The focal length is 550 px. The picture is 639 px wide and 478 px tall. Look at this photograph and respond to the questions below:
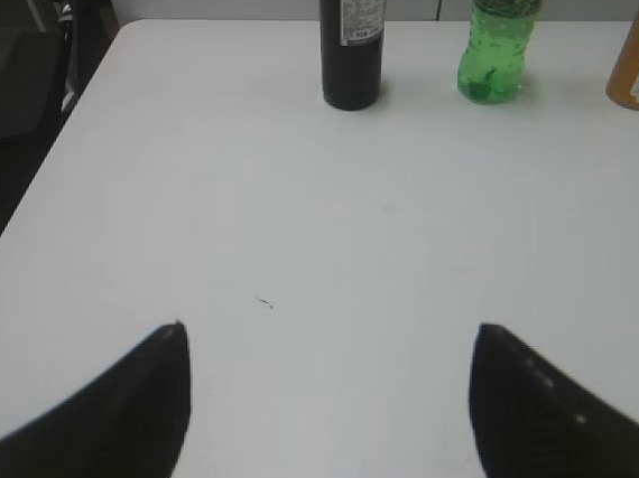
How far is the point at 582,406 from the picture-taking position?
0.085 m

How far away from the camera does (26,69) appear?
0.665m

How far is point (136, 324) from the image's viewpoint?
38.8 centimetres

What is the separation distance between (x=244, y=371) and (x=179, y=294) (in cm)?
8.0

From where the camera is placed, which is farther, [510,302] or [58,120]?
[58,120]

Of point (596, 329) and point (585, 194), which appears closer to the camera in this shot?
point (596, 329)

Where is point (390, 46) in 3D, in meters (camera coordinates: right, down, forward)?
(0.080, -0.218, 0.616)

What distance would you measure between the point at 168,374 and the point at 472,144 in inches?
17.72

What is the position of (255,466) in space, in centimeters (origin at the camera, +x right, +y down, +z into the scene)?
(-3.8, 13.3, 32.9)

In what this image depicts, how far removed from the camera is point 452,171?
485 mm

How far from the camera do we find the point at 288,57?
1.974 ft

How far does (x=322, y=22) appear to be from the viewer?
49.3 cm

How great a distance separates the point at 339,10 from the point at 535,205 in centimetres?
23.2

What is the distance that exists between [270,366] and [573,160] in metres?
0.323

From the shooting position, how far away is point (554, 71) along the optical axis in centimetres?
57.9

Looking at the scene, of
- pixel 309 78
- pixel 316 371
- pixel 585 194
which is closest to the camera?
pixel 316 371

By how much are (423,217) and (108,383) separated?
0.380 m

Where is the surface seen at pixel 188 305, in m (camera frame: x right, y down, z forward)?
(-0.094, 0.048, 0.399)

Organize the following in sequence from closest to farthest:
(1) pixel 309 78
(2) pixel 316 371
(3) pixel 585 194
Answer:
(2) pixel 316 371 < (3) pixel 585 194 < (1) pixel 309 78

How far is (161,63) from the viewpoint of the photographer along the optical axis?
59.2cm

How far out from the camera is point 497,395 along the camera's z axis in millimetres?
104

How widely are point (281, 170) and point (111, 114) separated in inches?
7.31

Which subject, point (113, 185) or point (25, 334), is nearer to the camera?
point (25, 334)
